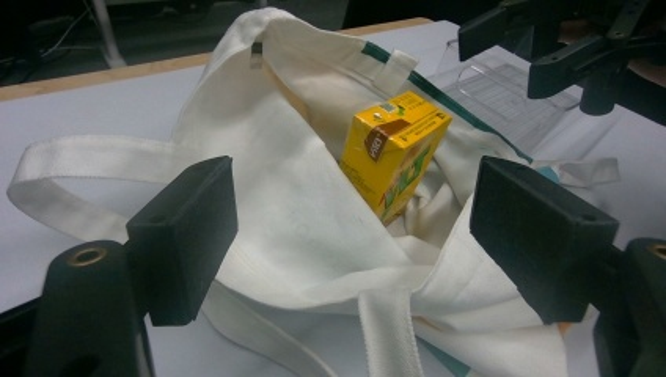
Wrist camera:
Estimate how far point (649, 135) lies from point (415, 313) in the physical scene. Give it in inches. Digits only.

22.0

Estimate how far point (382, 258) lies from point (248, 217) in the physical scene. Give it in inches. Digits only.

3.8

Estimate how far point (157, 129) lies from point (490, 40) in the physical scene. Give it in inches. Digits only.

12.1

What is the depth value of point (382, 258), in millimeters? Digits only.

214

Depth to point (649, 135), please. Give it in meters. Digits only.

0.509

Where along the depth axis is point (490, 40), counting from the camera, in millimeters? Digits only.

250

